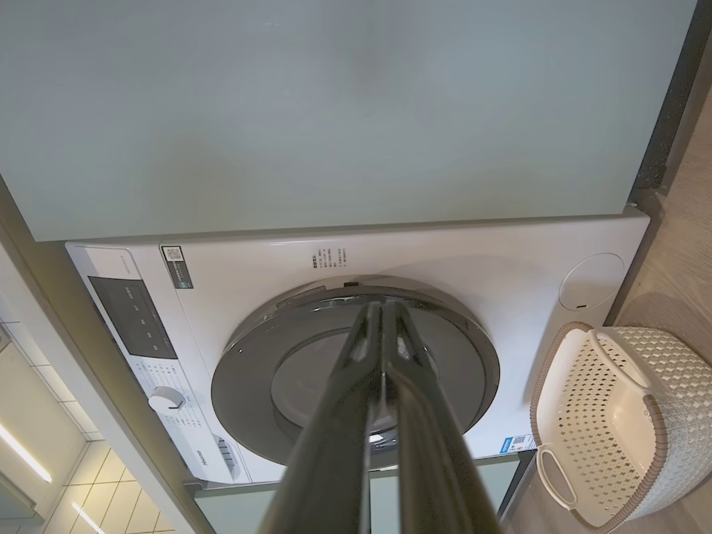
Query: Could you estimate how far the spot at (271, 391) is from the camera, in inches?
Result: 25 inches
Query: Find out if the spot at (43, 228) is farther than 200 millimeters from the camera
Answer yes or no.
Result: yes
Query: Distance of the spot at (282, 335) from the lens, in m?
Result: 0.54 meters
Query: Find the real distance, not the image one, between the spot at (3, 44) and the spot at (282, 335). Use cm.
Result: 43 centimeters
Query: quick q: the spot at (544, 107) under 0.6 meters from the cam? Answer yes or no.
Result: yes
